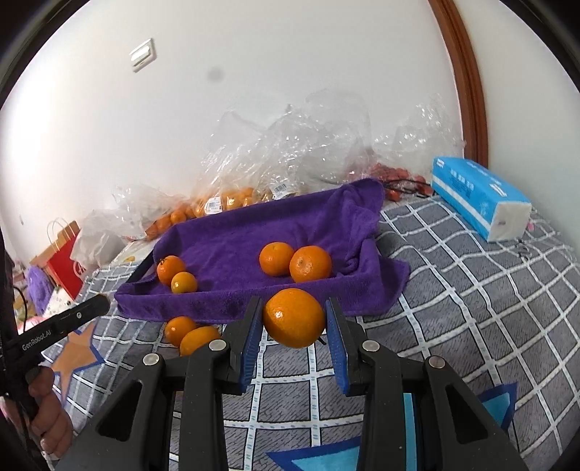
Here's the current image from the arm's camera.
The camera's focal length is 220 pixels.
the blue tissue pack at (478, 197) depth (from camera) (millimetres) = 193
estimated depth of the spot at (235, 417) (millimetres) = 121
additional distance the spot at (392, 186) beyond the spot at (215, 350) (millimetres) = 273
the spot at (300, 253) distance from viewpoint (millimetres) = 216
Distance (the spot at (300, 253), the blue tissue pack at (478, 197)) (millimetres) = 223
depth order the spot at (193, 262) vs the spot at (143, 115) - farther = spot at (143, 115)
